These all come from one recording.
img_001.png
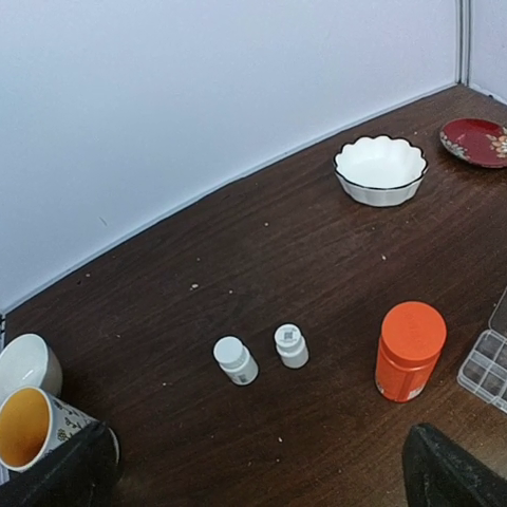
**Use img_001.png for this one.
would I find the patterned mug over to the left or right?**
Left.

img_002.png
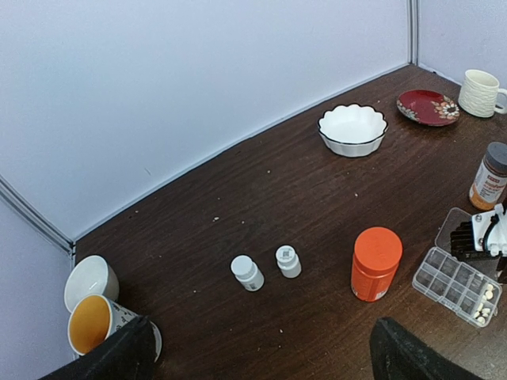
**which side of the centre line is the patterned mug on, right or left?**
Left.

